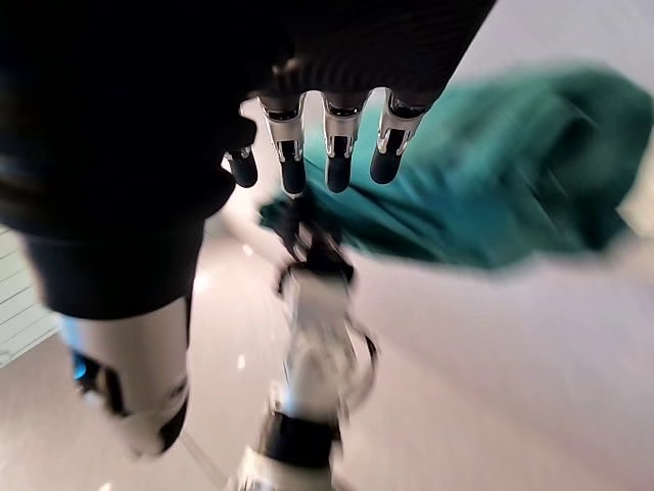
Operator: Along the viewing direction, how far away is point (242, 326)? No need to be exact.
Robot: Depth: 1267mm.
Operator: Any idea how far point (87, 270) is from point (242, 326)? No need to be exact.
Robot: Looks like 1209mm.
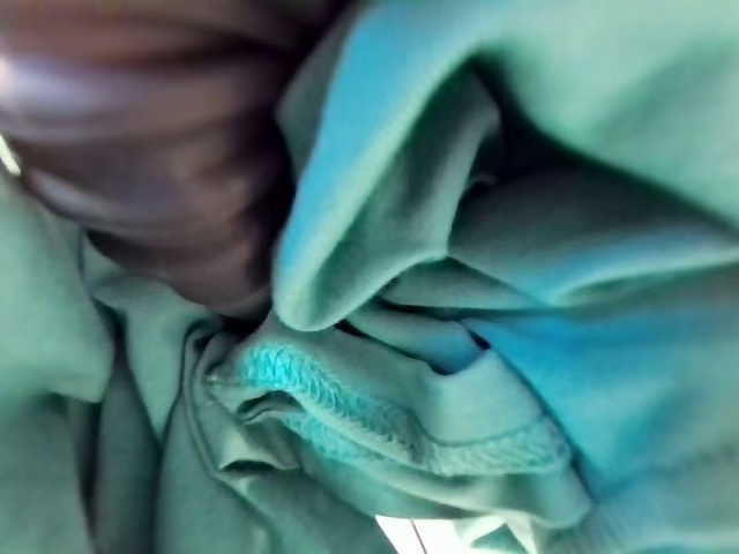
Operator: Along the viewing direction, how far away is point (559, 201)? No need to be exact.
Robot: Depth: 73mm.
Operator: Any idea how far point (101, 380) is from point (648, 405)? No need to be exact.
Robot: Looks like 121mm.
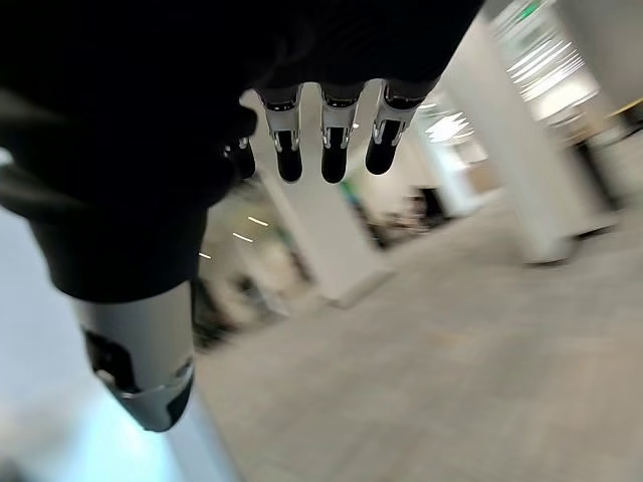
Operator: Along the viewing direction, how far away is point (527, 386)? No need to be exact.
Robot: Depth: 1070mm.
Operator: Any idea how far point (533, 388) is from point (508, 415)? No need to be exact.
Robot: Looks like 146mm.
